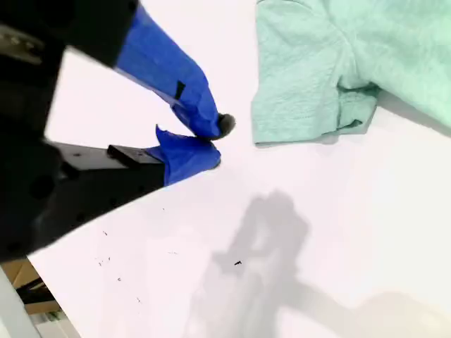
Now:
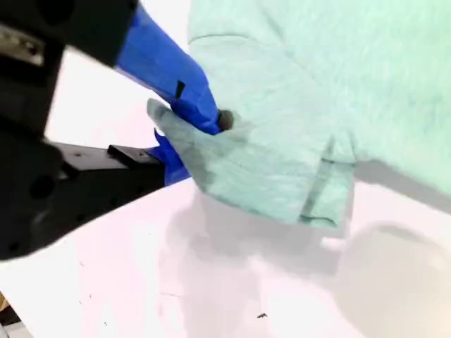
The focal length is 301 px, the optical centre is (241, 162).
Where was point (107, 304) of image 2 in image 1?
[119, 263]
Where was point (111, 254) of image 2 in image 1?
[128, 225]
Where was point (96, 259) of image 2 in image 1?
[115, 228]
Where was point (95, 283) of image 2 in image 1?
[111, 247]
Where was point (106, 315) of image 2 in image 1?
[118, 272]
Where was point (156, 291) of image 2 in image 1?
[160, 252]
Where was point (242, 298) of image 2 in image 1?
[222, 254]
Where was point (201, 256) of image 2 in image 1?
[197, 226]
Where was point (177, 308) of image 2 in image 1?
[175, 264]
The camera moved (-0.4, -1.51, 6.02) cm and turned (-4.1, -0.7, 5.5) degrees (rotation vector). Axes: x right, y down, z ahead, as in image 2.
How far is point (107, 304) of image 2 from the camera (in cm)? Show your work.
In image 1: (119, 263)
Lens distortion: too large to triangulate
Depth ≈ 17.9 cm
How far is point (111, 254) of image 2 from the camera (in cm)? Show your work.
In image 1: (128, 225)
Lens distortion: too large to triangulate
Depth ≈ 17.9 cm
